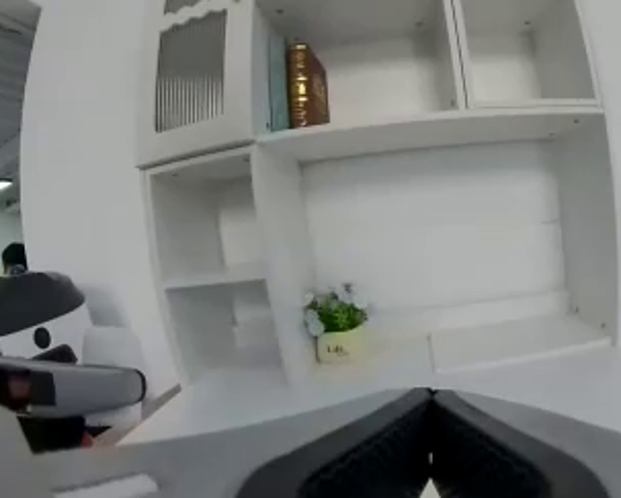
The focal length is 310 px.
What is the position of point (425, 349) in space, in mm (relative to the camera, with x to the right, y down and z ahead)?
(262, 248, 696)

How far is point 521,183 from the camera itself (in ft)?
2.16

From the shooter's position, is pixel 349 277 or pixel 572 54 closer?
pixel 572 54

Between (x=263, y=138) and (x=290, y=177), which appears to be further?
(x=290, y=177)

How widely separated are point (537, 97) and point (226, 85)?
0.76m

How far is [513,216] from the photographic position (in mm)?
674

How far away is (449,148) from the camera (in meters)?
0.71

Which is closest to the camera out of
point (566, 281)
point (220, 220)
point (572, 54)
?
point (572, 54)

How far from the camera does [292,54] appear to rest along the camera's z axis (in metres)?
0.66

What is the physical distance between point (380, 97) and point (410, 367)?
26.42 inches

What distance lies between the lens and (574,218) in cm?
55.3

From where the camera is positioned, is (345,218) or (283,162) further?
(345,218)

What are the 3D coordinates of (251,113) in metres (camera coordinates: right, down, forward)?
(-0.123, -0.251, 0.594)

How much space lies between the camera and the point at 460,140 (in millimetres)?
646

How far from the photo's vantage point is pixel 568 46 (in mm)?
433

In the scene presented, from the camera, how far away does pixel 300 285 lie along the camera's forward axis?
752mm

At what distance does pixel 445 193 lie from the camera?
0.73 metres

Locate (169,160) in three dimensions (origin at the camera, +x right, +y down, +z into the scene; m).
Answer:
(-0.303, -0.177, 0.673)

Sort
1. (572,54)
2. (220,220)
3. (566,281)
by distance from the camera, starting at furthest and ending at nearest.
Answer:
(220,220), (566,281), (572,54)

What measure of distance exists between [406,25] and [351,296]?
69.0 centimetres

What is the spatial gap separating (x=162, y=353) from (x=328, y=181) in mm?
778

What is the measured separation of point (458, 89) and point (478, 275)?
1.565 feet

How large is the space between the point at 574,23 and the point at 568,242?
1.776 ft
